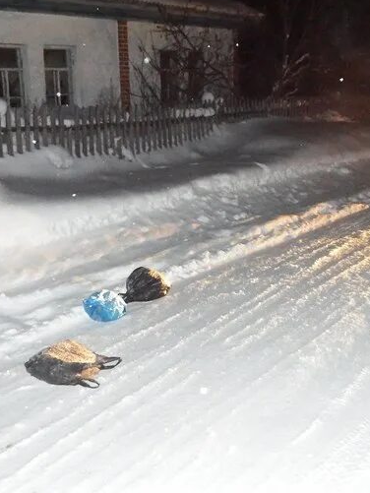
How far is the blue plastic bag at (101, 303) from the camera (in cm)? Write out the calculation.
Edges: (82, 305), (126, 305)
Physical size ≈ 36.1 cm
Size in pixels = 126 − 82 = 44 px
Focal length ≈ 620 px
Depth = focal length × physical size / size in pixels = 620 × 36.1 / 44 = 508.7 cm
